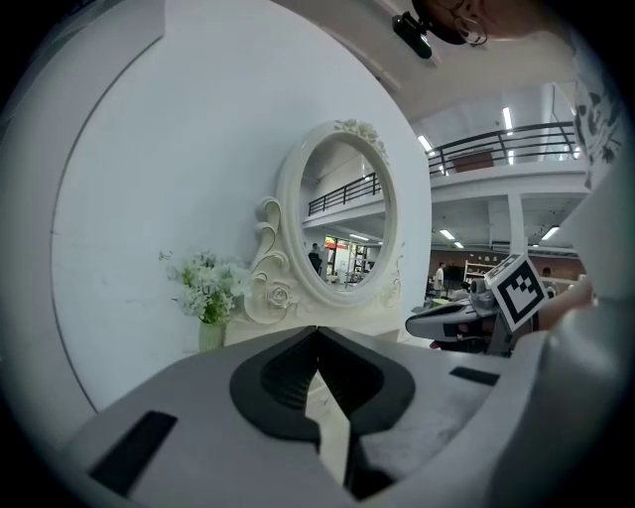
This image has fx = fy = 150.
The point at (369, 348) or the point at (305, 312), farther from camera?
The point at (305, 312).
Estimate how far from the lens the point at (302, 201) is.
~0.42 meters.
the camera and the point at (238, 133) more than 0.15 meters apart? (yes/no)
Yes.
